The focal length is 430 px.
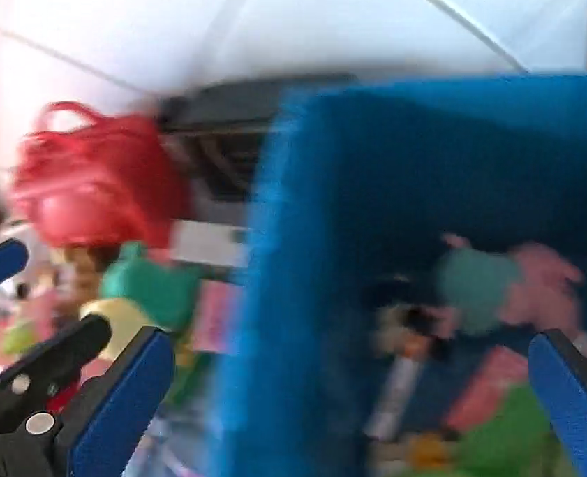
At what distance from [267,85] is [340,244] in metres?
0.317

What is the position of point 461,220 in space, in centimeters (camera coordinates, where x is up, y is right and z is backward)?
(1.9, 19.0, -46.3)

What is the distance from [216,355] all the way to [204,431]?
0.355 feet

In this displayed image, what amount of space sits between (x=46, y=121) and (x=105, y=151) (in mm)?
180

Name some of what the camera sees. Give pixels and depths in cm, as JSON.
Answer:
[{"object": "black box", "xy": [249, 120], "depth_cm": 59.7}, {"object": "pink-and-teal plush", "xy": [507, 281], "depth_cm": 42.5}, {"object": "blue bin", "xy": [291, 288], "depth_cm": 31.2}]

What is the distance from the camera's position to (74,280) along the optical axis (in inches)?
23.96

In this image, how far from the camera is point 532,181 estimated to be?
16.02 inches

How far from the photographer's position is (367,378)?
44.8cm

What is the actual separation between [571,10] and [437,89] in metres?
0.451

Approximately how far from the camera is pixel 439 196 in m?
0.443

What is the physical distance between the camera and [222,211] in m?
0.724

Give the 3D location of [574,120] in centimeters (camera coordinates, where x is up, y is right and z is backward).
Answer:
(11.2, 27.0, -34.2)

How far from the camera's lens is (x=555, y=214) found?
0.436m

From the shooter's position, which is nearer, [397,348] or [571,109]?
[571,109]

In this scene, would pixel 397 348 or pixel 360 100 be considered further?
pixel 397 348

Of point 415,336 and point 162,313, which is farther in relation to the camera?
point 162,313

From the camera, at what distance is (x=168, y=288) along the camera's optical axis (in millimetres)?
543

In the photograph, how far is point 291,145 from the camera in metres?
0.326
